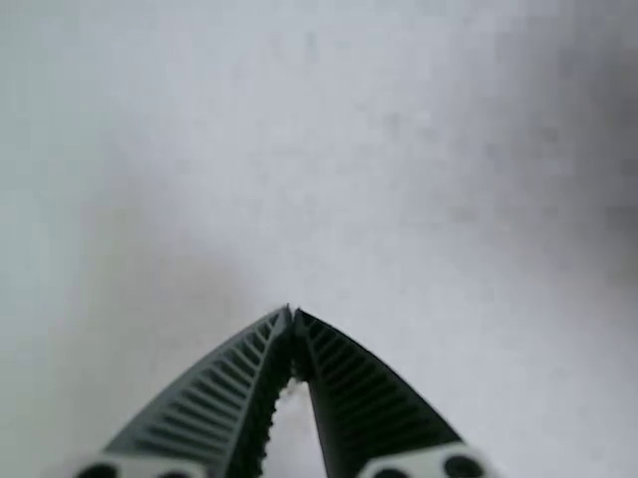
**Question:** Depth estimate for the surface at (x=600, y=196), please.
Options: 4.6 cm | 32.5 cm | 17.0 cm | 8.8 cm
**Answer:** 17.0 cm

**Question:** am i right that the surface at (x=129, y=197) is further from camera than the surface at (x=479, y=119)
Options: Yes | No
**Answer:** Yes

**Question:** Would the surface at (x=161, y=317) be farther from the viewpoint than the surface at (x=199, y=438)?
Options: No | Yes
**Answer:** Yes

**Question:** Tell me the distance between the surface at (x=199, y=438) and the surface at (x=358, y=132).
Options: 8.2 cm | 4.7 cm | 14.4 cm
**Answer:** 14.4 cm

**Question:** For this image, determine the depth of the surface at (x=58, y=225).
Options: 23.9 cm | 42.8 cm | 76.7 cm
**Answer:** 23.9 cm

**Question:** does the camera sit more than 13 cm from the surface at (x=358, y=132)
Options: Yes | No
**Answer:** Yes

